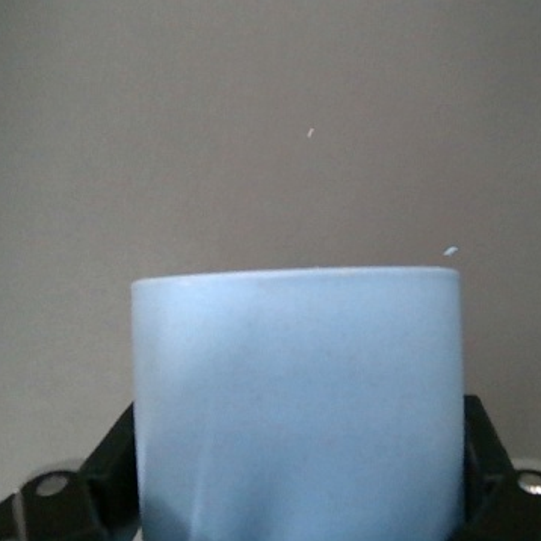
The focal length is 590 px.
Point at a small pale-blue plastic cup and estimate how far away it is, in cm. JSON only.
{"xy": [298, 390], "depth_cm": 10.1}
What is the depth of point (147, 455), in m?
0.113
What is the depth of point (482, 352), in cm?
54.0
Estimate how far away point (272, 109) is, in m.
0.489
